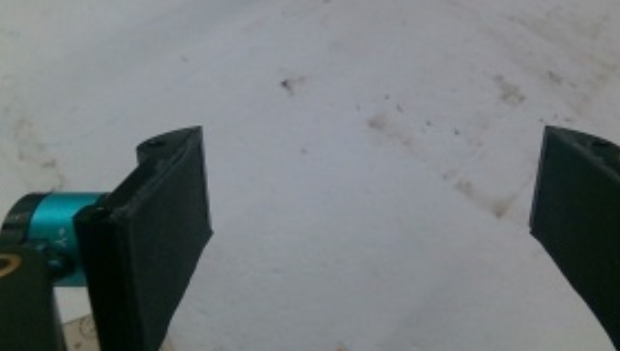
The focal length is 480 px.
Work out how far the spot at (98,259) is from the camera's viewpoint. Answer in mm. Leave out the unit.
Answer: 74
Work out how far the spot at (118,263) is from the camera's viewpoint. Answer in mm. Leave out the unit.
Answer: 74
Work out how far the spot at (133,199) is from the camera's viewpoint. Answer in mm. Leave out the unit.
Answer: 76
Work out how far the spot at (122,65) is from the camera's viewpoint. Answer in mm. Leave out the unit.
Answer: 248
